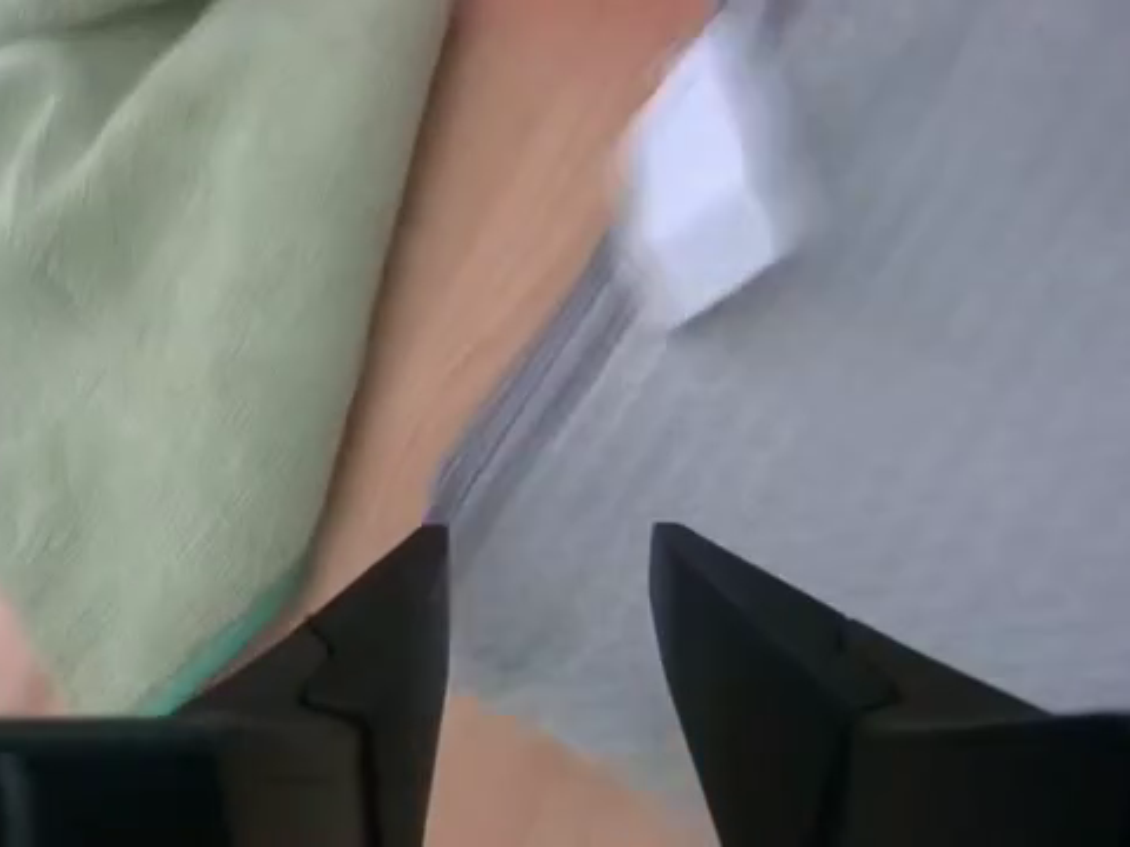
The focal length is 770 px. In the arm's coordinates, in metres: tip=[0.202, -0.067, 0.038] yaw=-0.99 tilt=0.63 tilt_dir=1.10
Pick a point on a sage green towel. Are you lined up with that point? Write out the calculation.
Sage green towel: at (114, 163)
Spot straight below the gripper: (625, 568)
Error right in the picture ≈ -0.128 m
Error up in the picture ≈ 0.106 m
Picture right, in the arm's axes = (cos(yaw), sin(yaw)) = (cos(-0.99), sin(-0.99)) = (0.549, -0.836)
Picture up, in the arm's axes = (-sin(yaw), cos(yaw)) = (0.836, 0.549)
Move = error right × picture right + error up × picture up = -0.128 × (0.549, -0.836) + 0.106 × (0.836, 0.549) = (0.018, 0.165) m
Goal = tip + move = (0.202, -0.067) + (0.018, 0.165) = (0.220, 0.098) m
Distance to move = √(0.018² + 0.165²) = 0.166 m
Lined up (within 0.02 m)? 0.166 ≥ 0.02, so no
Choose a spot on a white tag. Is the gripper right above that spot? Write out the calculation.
White tag: at (716, 212)
Spot straight below the gripper: (625, 568)
Error right in the picture ≈ 0.023 m
Error up in the picture ≈ 0.070 m
Picture right, in the arm's axes = (cos(yaw), sin(yaw)) = (cos(-0.99), sin(-0.99)) = (0.549, -0.836)
Picture up, in the arm's axes = (-sin(yaw), cos(yaw)) = (0.836, 0.549)
Move = error right × picture right + error up × picture up = 0.023 × (0.549, -0.836) + 0.070 × (0.836, 0.549) = (0.071, 0.019) m
Goal = tip + move = (0.202, -0.067) + (0.071, 0.019) = (0.273, -0.048) m
Distance to move = √(0.071² + 0.019²) = 0.073 m
Lined up (within 0.02 m)? 0.073 ≥ 0.02, so no
